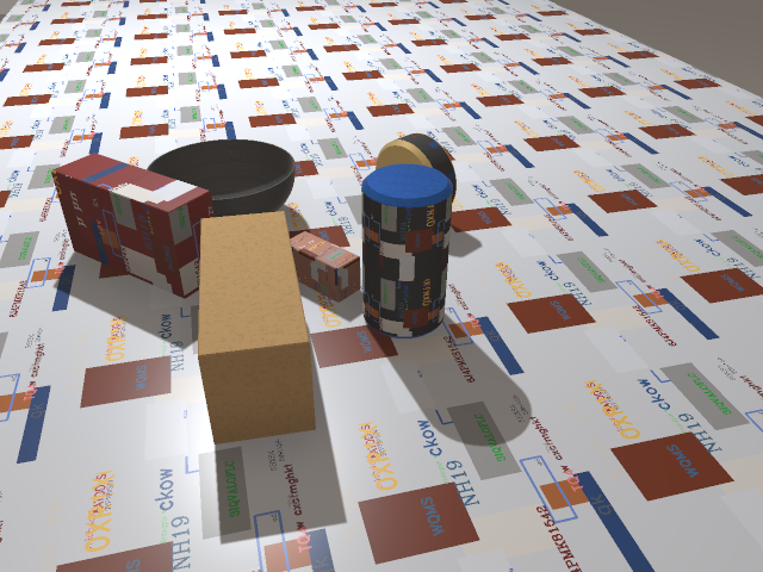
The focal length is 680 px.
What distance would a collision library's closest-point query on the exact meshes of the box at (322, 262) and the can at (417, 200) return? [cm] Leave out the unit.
2
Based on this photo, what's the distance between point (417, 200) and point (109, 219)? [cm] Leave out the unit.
28
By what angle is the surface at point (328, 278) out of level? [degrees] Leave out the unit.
90
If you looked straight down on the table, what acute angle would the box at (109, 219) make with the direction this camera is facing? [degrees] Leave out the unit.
58
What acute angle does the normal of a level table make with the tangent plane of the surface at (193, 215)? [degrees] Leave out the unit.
0
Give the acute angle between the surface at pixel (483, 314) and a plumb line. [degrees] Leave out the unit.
90
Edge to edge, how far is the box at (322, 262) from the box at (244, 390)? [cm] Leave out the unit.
1
